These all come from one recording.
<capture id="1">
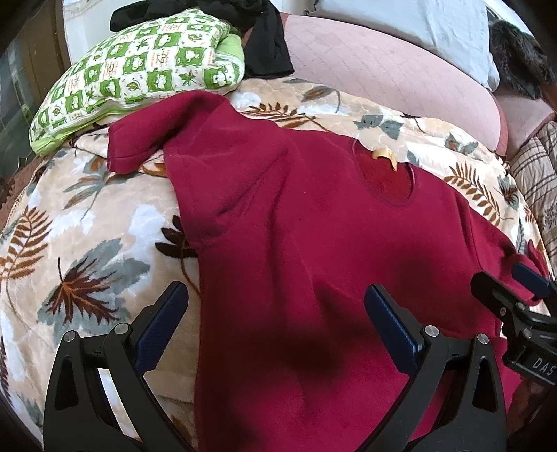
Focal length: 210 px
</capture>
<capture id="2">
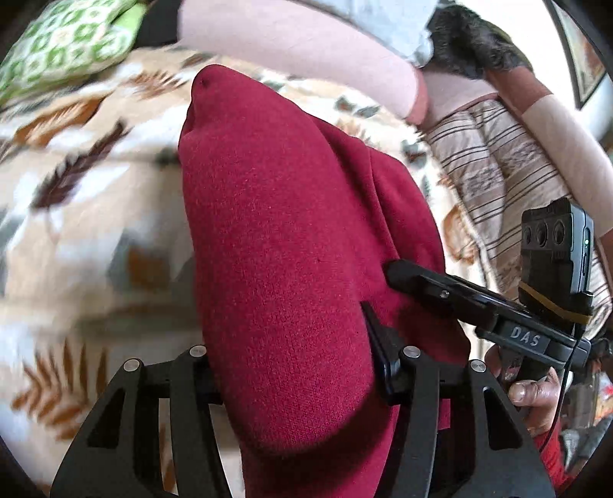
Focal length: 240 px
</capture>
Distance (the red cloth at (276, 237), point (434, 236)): 135 mm
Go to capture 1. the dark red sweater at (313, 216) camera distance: 194 mm
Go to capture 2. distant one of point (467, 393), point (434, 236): point (434, 236)
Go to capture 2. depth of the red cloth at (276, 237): 76 mm
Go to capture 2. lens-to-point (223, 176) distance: 77 mm
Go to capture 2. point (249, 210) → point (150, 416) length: 80 mm
